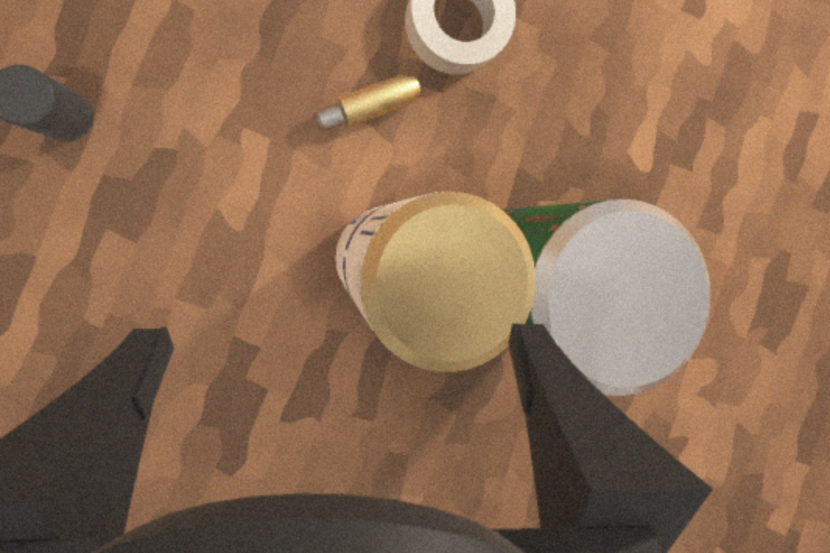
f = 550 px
- In this wrist-cam shot, is the cylinder at pixel [39, 103] on the left or the right side of the fingers?
- Left.
- Distance the end effector must still advance to come level with the can at pixel [438, 278]?
- Approximately 35mm.
- Would a 30mm advance of the TCP along its approach vector fall short of the can at pixel [617, 288]? Answer yes or no.
- Yes.
- Could you tell me how far to the left or right the can at pixel [438, 278] is from the fingers?
- Right by 24mm.
- By how much, and which way, is the can at pixel [617, 288] off to the side of the gripper?
- Right by 84mm.
